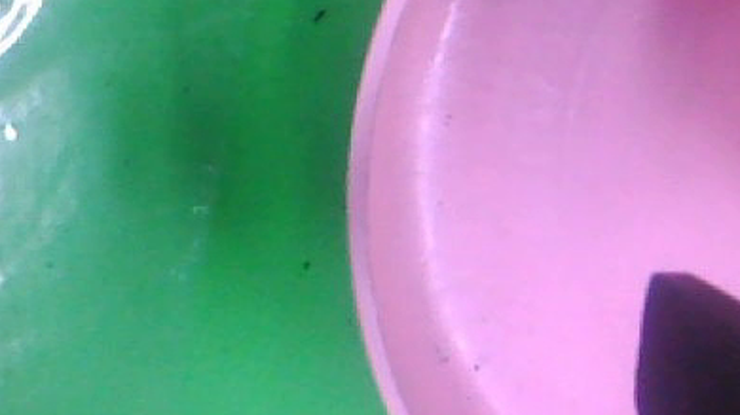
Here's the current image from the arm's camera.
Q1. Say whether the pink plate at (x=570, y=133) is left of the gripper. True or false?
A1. False

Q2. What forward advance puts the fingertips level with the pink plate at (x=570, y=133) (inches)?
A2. 2.7 inches

